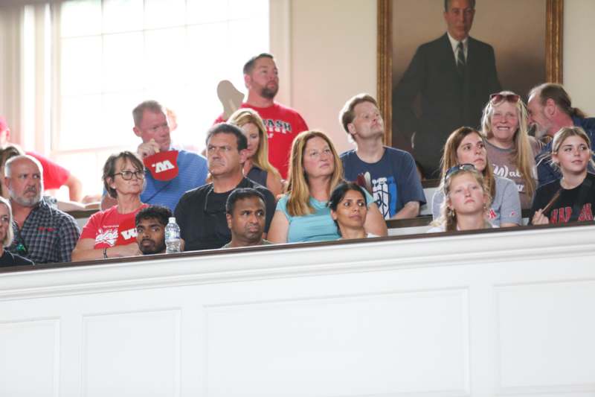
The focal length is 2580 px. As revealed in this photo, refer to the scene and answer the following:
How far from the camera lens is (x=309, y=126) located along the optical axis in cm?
1673

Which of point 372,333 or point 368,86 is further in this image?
point 368,86

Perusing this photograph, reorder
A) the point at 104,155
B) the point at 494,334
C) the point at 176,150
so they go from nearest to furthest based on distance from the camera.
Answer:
the point at 494,334 → the point at 176,150 → the point at 104,155

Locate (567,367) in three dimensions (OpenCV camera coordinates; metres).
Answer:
(1.11, 0.69, 10.58)

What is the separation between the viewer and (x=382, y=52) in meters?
16.5

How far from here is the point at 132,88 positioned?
1783 centimetres

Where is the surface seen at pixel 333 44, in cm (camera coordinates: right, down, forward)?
(24, -101, 1686)

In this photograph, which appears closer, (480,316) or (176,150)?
(480,316)

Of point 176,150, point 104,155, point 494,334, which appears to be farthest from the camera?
point 104,155

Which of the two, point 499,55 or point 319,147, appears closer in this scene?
point 319,147

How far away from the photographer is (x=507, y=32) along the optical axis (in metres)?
16.1

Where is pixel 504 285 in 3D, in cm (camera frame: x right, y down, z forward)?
(86, 36, 1077)

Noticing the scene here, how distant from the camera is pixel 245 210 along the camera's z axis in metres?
11.9

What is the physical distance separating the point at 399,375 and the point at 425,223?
2.46m

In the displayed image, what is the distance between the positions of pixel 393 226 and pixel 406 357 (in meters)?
2.50

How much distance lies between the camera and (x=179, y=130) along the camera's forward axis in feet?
57.1

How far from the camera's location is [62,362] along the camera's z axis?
1156 cm

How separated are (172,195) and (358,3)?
119 inches

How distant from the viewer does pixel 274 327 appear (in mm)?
11152

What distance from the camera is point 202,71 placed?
17.6 m

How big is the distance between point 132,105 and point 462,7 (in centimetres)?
275

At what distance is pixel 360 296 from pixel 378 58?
18.4 feet

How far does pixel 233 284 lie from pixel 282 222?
96 centimetres
